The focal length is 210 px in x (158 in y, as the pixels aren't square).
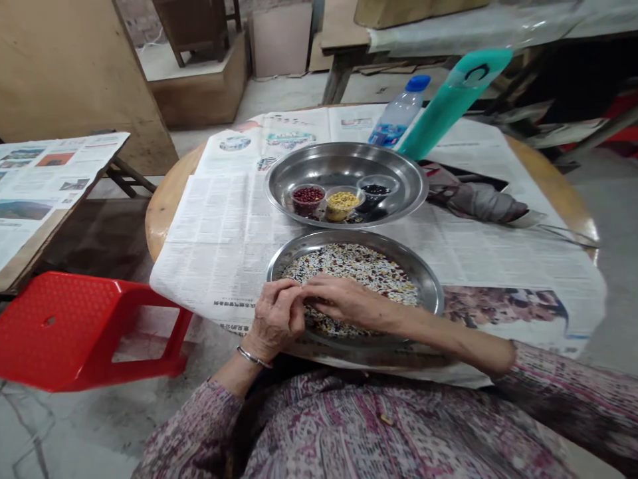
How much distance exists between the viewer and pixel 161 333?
2.304 feet

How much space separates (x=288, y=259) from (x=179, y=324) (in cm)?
56.1

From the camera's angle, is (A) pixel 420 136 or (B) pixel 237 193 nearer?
(B) pixel 237 193

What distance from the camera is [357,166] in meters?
0.468

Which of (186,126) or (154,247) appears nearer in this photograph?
(154,247)

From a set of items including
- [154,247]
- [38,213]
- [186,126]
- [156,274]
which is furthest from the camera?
[186,126]

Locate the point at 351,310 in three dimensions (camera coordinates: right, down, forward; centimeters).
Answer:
(3.6, 11.7, 29.1)

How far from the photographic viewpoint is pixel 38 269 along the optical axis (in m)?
0.483

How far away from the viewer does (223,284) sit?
0.356 metres

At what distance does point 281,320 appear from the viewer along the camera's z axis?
274mm

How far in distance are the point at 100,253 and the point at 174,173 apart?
91.4cm

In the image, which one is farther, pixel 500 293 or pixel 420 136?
pixel 420 136

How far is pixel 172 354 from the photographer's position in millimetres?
581

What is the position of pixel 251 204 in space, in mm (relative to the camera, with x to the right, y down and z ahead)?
(-148, -107, 467)

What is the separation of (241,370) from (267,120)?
81.6cm

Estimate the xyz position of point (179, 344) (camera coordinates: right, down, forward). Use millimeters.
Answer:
(-463, 491, 611)

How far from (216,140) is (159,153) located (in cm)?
85.2

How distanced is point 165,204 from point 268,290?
0.403m

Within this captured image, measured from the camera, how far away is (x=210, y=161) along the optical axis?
1.759ft

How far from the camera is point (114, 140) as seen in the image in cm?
65.3

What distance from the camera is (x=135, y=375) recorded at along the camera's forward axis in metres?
0.412

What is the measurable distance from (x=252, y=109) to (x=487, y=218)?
2021mm

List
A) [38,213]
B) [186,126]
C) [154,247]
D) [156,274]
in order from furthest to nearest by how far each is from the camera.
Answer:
[186,126]
[38,213]
[154,247]
[156,274]
